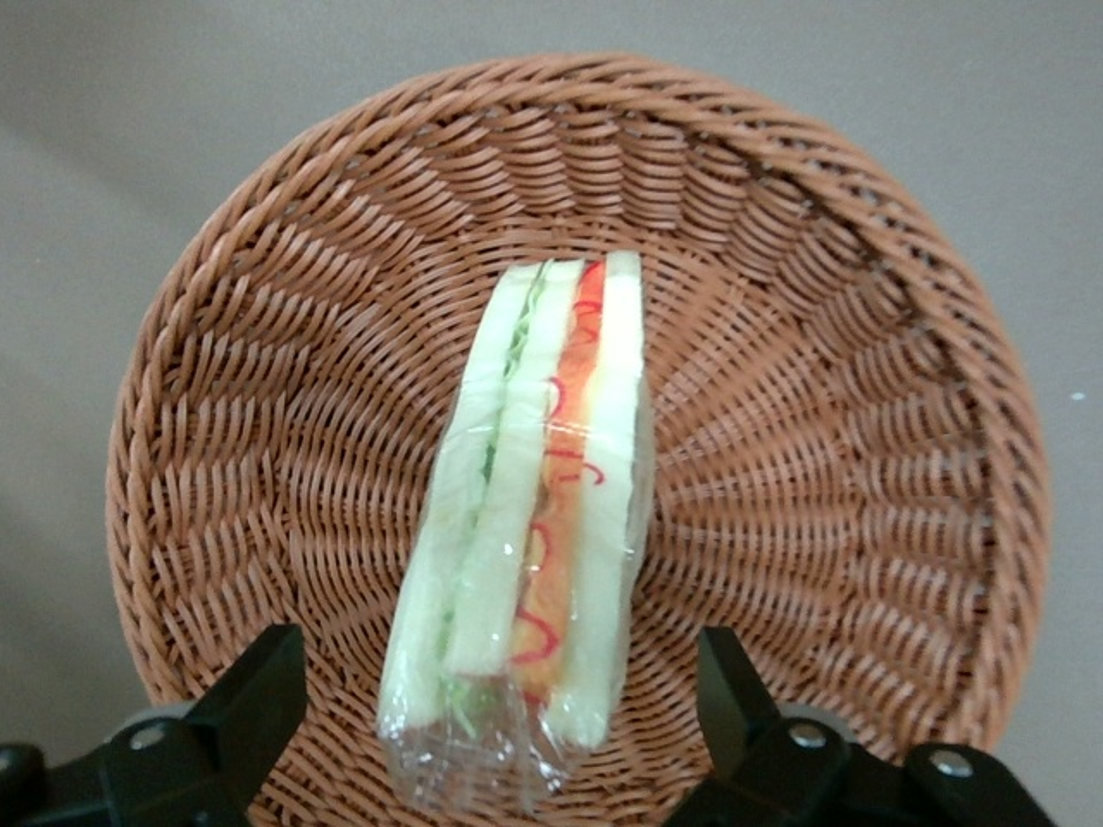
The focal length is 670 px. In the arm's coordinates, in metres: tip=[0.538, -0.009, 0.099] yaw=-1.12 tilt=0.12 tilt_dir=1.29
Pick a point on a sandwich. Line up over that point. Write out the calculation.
Sandwich: at (524, 536)
Spot straight below the gripper: (506, 636)
Offset right in the picture ≈ 0.005 m
Offset up in the picture ≈ 0.027 m
Picture right, in the arm's axes = (cos(yaw), sin(yaw)) = (cos(-1.12), sin(-1.12)) = (0.436, -0.900)
Picture up, in the arm's axes = (-sin(yaw), cos(yaw)) = (0.900, 0.436)
Move = offset right × picture right + offset up × picture up = 0.005 × (0.436, -0.900) + 0.027 × (0.900, 0.436) = (0.026, 0.007) m
Target = tip + move = (0.538, -0.009) + (0.026, 0.007) = (0.564, -0.002) m
Length of the move = √(0.026² + 0.007²) = 0.027 m
Lined up before moving (within 0.02 m)? 0.027 ≥ 0.02, so no
